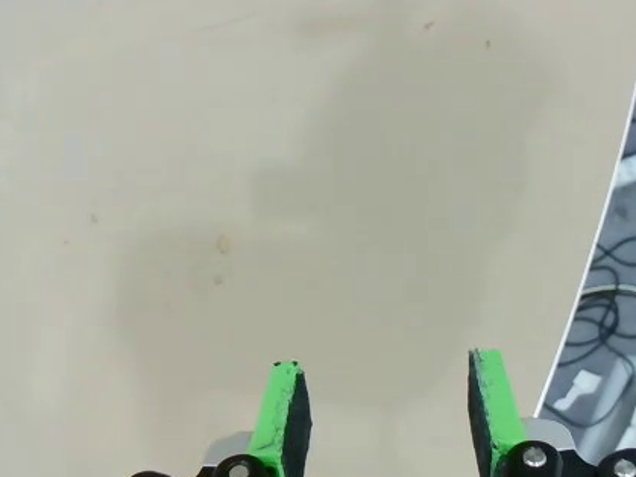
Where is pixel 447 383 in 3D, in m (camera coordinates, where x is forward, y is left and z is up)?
(0.350, -0.085, -0.097)

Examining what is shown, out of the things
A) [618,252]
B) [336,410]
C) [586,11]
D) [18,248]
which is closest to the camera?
[586,11]

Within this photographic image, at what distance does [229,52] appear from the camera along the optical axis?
273mm

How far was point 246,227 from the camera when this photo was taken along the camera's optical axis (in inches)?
12.11

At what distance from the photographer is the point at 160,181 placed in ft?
0.975

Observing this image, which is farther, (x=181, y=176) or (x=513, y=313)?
(x=513, y=313)

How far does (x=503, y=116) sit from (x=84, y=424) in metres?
0.346

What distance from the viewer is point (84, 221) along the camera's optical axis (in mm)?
304

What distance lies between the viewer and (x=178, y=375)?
0.344 metres

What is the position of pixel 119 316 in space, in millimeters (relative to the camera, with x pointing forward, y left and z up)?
(327, 125, -47)

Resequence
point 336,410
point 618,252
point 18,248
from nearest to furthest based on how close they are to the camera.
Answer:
point 18,248 → point 336,410 → point 618,252

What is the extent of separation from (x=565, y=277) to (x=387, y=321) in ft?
0.384

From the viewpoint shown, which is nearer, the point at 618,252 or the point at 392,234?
the point at 392,234

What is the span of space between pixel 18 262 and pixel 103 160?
3.64 inches

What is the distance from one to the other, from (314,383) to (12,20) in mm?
289

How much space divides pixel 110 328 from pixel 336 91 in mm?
200

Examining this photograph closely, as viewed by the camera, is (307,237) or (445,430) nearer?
(307,237)

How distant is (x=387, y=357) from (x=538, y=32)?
21.6 cm

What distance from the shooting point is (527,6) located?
26.3 centimetres

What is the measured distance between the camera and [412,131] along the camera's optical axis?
289 mm

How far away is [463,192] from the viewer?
11.87 inches

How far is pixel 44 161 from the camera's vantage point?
0.291 m

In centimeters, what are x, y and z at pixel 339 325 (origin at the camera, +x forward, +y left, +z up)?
(33.2, -1.3, -5.3)
